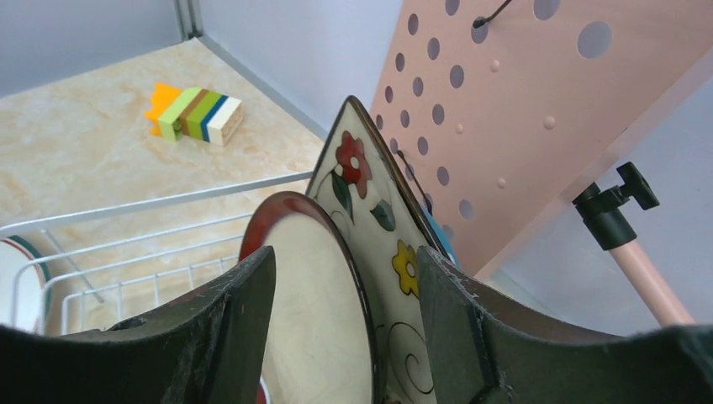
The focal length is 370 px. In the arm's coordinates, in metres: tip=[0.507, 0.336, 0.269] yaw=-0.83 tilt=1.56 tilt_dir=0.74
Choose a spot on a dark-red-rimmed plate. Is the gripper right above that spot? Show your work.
Dark-red-rimmed plate: at (320, 369)
Spot straight below the gripper: (311, 354)
Gap right in the picture ≈ 0.007 m
Gap up in the picture ≈ -0.010 m
Picture right, in the arm's axes = (cos(yaw), sin(yaw)) = (cos(-0.83), sin(-0.83)) = (0.675, -0.738)
Picture up, in the arm's axes = (-sin(yaw), cos(yaw)) = (0.738, 0.675)
Move = gap right × picture right + gap up × picture up = 0.007 × (0.675, -0.738) + (-0.010) × (0.738, 0.675) = (-0.003, -0.012) m
New position = tip + move = (0.507, 0.336) + (-0.003, -0.012) = (0.504, 0.324) m
Length of the move = √((-0.003)² + (-0.012)²) = 0.012 m
Lined up (within 0.02 m)? 0.012 < 0.02, so yes
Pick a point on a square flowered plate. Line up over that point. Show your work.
Square flowered plate: at (360, 189)
Spot straight below the gripper: (311, 354)
Gap right in the picture ≈ 0.017 m
Gap up in the picture ≈ 0.081 m
Picture right, in the arm's axes = (cos(yaw), sin(yaw)) = (cos(-0.83), sin(-0.83)) = (0.675, -0.738)
Picture up, in the arm's axes = (-sin(yaw), cos(yaw)) = (0.738, 0.675)
Move = gap right × picture right + gap up × picture up = 0.017 × (0.675, -0.738) + 0.081 × (0.738, 0.675) = (0.071, 0.042) m
New position = tip + move = (0.507, 0.336) + (0.071, 0.042) = (0.578, 0.378) m
Length of the move = √(0.071² + 0.042²) = 0.082 m
Lined up before the move (within 0.02 m)? 0.082 ≥ 0.02, so no
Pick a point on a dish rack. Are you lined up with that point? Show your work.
Dish rack: at (82, 302)
Spot straight below the gripper: (311, 354)
Gap right in the picture ≈ -0.208 m
Gap up in the picture ≈ 0.066 m
Picture right, in the arm's axes = (cos(yaw), sin(yaw)) = (cos(-0.83), sin(-0.83)) = (0.675, -0.738)
Picture up, in the arm's axes = (-sin(yaw), cos(yaw)) = (0.738, 0.675)
Move = gap right × picture right + gap up × picture up = -0.208 × (0.675, -0.738) + 0.066 × (0.738, 0.675) = (-0.092, 0.198) m
New position = tip + move = (0.507, 0.336) + (-0.092, 0.198) = (0.415, 0.534) m
Length of the move = √((-0.092)² + 0.198²) = 0.218 m
Lined up (within 0.02 m)? 0.218 ≥ 0.02, so no
